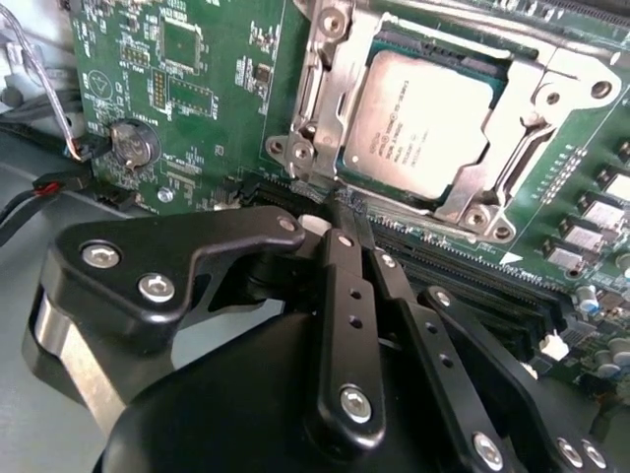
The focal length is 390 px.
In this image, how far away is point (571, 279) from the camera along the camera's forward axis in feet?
0.494

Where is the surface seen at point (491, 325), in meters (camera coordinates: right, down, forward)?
(0.079, 0.041, 0.172)

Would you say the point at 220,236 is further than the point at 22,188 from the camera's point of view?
No

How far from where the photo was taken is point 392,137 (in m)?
0.133

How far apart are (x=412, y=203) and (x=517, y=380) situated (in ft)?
0.245

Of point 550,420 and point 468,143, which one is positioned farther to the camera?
point 468,143

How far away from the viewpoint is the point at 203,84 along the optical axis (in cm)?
15.3

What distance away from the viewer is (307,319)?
0.294 ft

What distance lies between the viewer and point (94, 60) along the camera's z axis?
0.536 ft

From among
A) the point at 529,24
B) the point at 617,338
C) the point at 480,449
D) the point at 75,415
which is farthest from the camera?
the point at 617,338

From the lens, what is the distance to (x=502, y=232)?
14.9 cm

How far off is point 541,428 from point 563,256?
0.078 m

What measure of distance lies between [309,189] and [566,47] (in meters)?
0.097

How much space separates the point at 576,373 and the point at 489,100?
0.453 ft

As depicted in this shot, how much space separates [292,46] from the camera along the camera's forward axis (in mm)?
134

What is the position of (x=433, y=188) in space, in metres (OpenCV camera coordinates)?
(0.043, -0.016, 0.139)

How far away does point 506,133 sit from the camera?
12.2cm
